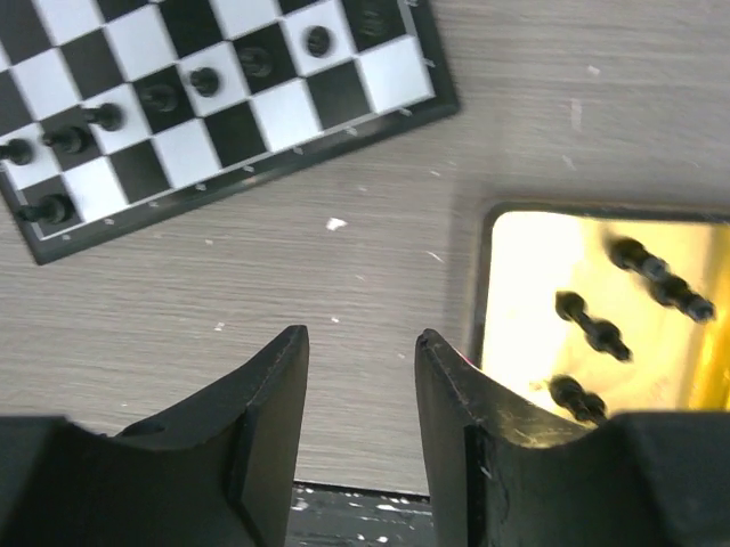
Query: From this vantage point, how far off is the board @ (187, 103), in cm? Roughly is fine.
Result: 28
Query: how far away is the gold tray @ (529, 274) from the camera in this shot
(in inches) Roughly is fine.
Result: 12
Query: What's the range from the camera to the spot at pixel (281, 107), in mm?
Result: 276
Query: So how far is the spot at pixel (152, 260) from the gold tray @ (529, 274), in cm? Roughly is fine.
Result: 24
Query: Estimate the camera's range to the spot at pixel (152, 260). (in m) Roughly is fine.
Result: 0.32
